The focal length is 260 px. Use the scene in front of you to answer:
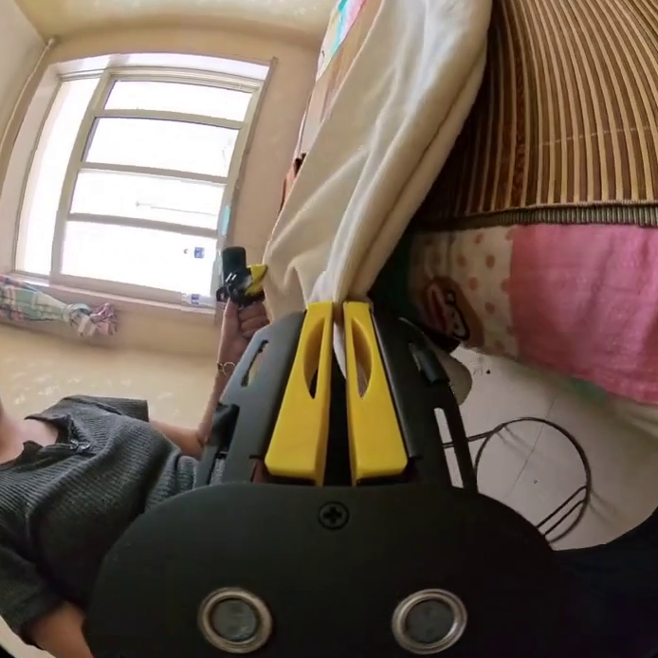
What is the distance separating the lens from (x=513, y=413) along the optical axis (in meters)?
0.729

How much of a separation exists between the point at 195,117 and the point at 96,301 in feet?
5.389

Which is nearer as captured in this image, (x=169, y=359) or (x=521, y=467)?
(x=521, y=467)

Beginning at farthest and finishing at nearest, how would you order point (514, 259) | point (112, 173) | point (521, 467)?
point (112, 173), point (521, 467), point (514, 259)

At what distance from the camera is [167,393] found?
4.364 feet

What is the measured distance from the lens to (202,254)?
5.802 feet

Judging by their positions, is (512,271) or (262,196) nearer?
(512,271)

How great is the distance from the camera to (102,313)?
4.802 ft

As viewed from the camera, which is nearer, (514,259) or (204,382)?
(514,259)

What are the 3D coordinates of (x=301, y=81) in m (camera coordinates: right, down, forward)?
(-0.227, -1.909, 1.489)

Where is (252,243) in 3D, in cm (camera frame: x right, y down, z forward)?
(-55.0, -60.7, 178.7)

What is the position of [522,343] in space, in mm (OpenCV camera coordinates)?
(135, 12, 156)

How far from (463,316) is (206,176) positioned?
2.153m

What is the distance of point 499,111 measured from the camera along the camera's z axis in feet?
0.457

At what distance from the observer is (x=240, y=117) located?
164.8 centimetres

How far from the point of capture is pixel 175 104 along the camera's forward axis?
1.469 metres

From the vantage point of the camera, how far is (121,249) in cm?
167.5

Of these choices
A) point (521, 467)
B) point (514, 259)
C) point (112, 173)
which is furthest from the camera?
point (112, 173)

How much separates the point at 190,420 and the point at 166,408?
16.8 centimetres

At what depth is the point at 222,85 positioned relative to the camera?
1516mm

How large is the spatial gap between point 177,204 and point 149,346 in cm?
111.3

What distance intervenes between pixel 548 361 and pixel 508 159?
14.4cm

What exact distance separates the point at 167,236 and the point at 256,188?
797mm
